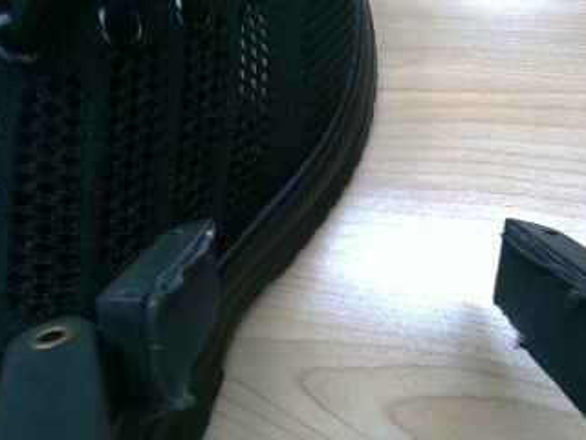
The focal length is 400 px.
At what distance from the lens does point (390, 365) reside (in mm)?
122

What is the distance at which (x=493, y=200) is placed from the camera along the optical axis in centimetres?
13.5

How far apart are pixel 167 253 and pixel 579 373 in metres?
0.08

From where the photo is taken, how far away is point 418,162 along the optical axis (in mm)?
148

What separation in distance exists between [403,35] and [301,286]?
0.403ft

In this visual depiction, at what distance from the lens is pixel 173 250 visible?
0.259ft

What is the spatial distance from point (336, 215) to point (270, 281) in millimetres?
34

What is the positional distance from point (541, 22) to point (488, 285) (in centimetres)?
12.0

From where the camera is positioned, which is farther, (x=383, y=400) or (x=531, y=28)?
(x=531, y=28)

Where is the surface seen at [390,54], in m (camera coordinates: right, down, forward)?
(0.044, -0.074, 0.174)

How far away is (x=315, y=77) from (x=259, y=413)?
0.11 meters

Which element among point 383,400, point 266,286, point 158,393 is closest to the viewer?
point 158,393

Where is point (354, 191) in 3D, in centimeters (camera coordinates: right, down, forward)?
(2.4, -1.1, 15.0)

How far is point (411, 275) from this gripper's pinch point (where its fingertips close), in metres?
0.03

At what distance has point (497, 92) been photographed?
15.3 cm

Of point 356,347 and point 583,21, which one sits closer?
point 356,347

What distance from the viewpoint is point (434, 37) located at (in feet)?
0.56

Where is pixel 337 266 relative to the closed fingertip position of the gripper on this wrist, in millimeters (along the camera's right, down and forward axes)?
(-1, 8, 28)

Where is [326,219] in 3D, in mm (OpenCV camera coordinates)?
(13, 0, 148)

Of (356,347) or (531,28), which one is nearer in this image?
(356,347)

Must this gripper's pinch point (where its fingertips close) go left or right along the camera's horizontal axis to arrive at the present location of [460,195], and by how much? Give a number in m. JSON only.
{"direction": "right", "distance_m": 0.043}

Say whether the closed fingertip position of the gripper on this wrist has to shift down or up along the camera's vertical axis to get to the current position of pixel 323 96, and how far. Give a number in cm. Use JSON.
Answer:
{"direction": "up", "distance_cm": 5.2}

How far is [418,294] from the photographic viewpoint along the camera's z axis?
12.9cm

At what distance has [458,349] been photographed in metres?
0.12

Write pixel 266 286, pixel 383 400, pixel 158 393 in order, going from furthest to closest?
1. pixel 266 286
2. pixel 383 400
3. pixel 158 393

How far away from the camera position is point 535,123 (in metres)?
0.14

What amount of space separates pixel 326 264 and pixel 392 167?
0.149ft
